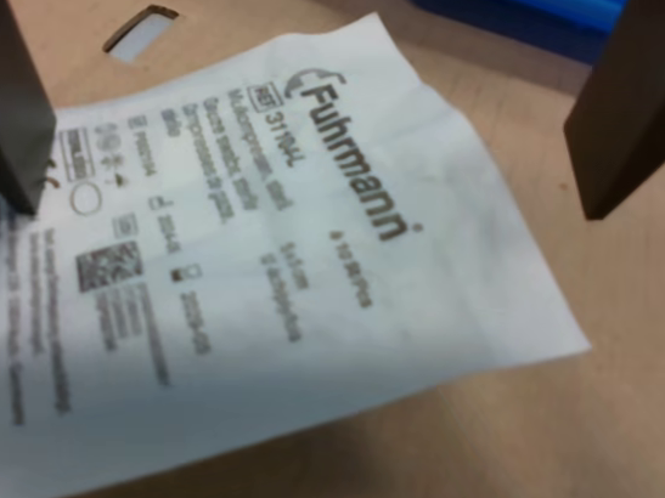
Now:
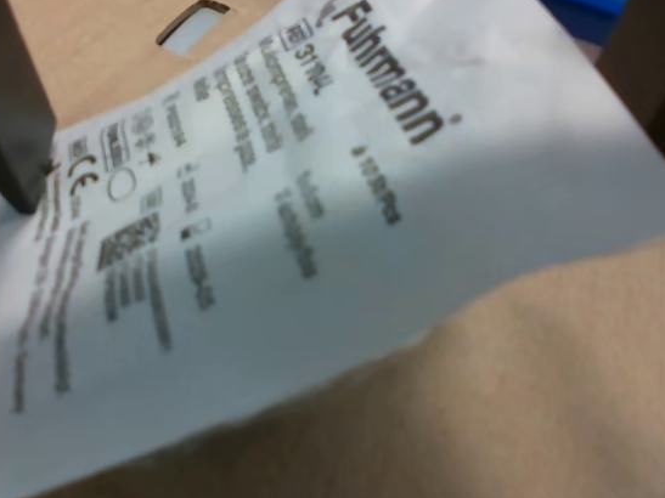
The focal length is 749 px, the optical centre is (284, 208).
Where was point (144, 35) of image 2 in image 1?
[90, 42]
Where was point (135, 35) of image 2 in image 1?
[82, 42]
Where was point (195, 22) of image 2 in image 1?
[144, 28]
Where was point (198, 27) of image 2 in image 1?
[147, 33]
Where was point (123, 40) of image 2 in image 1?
[70, 47]
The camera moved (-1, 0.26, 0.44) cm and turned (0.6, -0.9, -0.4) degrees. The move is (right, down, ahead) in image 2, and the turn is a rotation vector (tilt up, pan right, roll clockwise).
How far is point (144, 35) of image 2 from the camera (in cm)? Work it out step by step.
In image 1: (90, 42)
Lens distortion: small
Without the rotation = (90, 42) rotated by (-0.6, 0.9, 0.4) degrees = (104, 50)
Parallax in x = 104 − 144 = -40 px
Pixels from centre = 104 − 284 = -180 px
Depth = (focal length × move right − pixels from centre × move ahead) ÷ parallax = (749 × (-1) − (-180) × 0.44) ÷ (-40) = (-749 − (-79.2)) ÷ (-40) = -669.8 ÷ (-40) = 16.7 cm
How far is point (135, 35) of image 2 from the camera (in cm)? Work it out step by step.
In image 1: (82, 42)
Lens distortion: small
Without the rotation = (82, 42) rotated by (-0.6, 0.9, 0.4) degrees = (96, 50)
Parallax in x = 96 − 135 = -39 px
Pixels from centre = 96 − 284 = -188 px
Depth = (focal length × move right − pixels from centre × move ahead) ÷ parallax = (749 × (-1) − (-188) × 0.44) ÷ (-39) = (-749 − (-82.72)) ÷ (-39) = -666.28 ÷ (-39) = 17.1 cm
